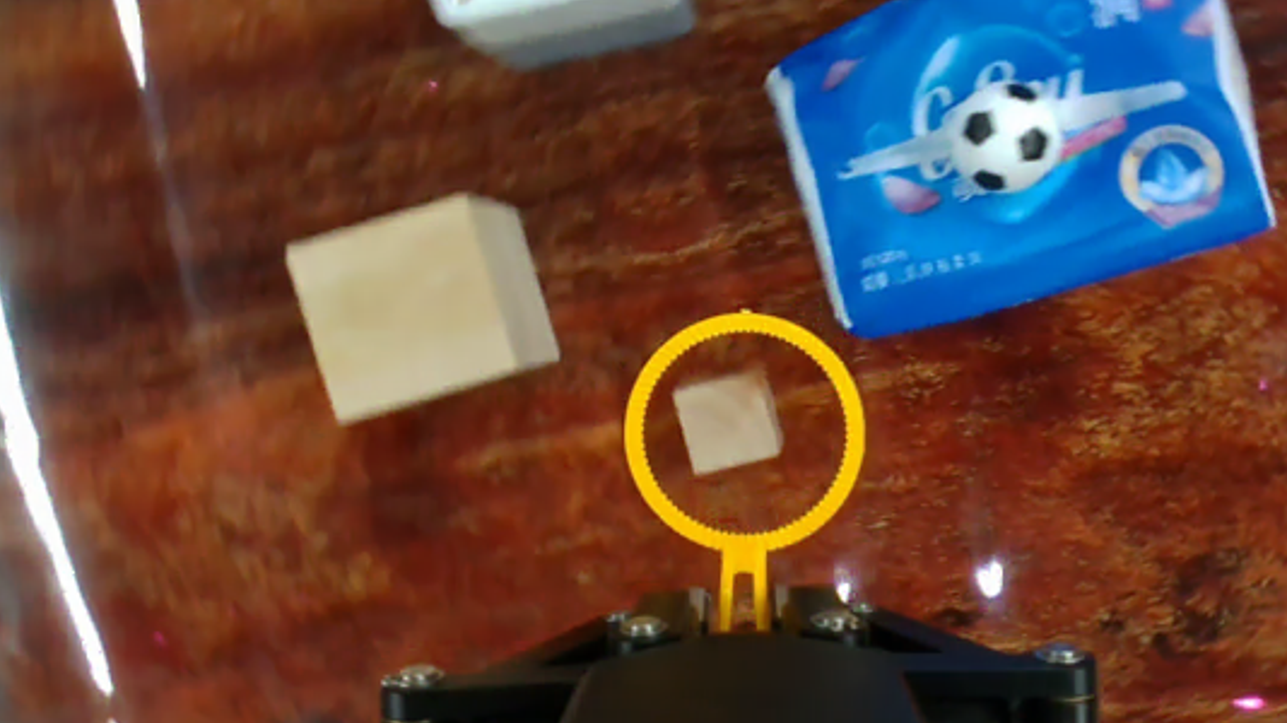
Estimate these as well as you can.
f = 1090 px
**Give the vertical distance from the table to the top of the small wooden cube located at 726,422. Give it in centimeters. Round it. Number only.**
3

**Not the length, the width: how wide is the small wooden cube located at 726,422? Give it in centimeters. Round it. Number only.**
3

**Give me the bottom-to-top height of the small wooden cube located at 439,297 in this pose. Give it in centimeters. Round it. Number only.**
6

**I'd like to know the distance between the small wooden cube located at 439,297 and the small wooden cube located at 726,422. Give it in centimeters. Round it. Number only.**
10

